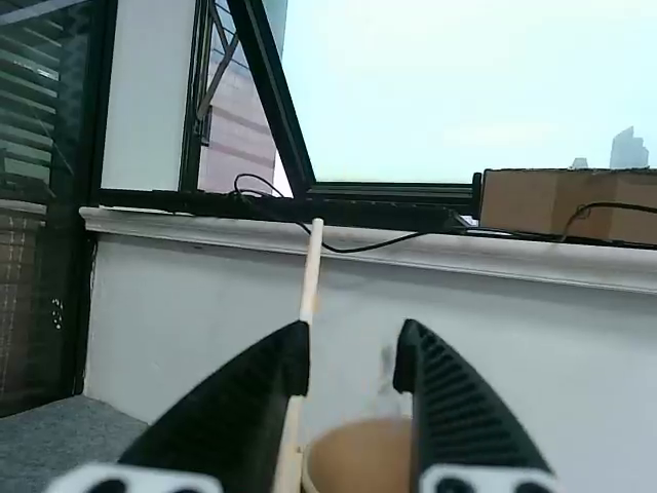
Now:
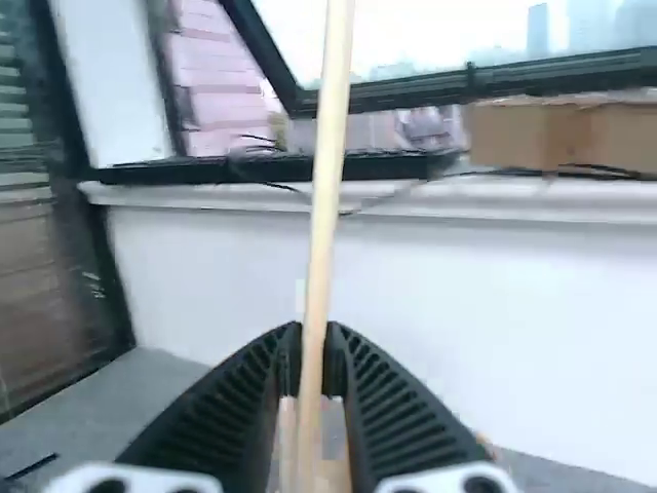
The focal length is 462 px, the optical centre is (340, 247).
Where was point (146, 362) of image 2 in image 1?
[84, 412]
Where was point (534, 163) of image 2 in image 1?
[542, 227]
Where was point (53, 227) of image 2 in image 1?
[36, 242]
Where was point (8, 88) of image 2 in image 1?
[41, 103]
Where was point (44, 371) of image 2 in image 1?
out of view
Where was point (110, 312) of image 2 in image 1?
[62, 349]
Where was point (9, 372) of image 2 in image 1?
out of view
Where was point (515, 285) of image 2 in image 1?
[514, 357]
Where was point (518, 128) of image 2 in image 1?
[531, 192]
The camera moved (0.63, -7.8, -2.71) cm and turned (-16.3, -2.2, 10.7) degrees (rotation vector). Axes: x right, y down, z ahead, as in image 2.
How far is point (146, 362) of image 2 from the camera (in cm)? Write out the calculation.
Same point in image 1: (84, 412)
Lens distortion: small
With the camera's turn undone = (84, 412) rotated by (16.3, 2.2, -10.7) degrees = (143, 312)
Shift in y = 312 - 362 = -50 px
Pixels from centre = 312 - 247 = 65 px
Depth = (focal length · move down - pixels from centre · move ahead) / shift = (462 · (-7.8) - 65 · (-2.71)) / (-50) = (-3603.6 - (-176.15)) / (-50) = -3427.45 / (-50) = 68.5 cm
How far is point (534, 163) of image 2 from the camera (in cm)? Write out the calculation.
Same point in image 1: (542, 227)
Lens distortion: small
With the camera's turn undone = (542, 227) rotated by (16.3, 2.2, -10.7) degrees = (557, 45)
Shift in y = 45 - 163 = -118 px
Pixels from centre = 45 - 247 = -202 px
Depth = (focal length · move down - pixels from centre · move ahead) / shift = (462 · (-7.8) - (-202) · (-2.71)) / (-118) = (-3603.6 - 547.42) / (-118) = -4151.02 / (-118) = 35.2 cm
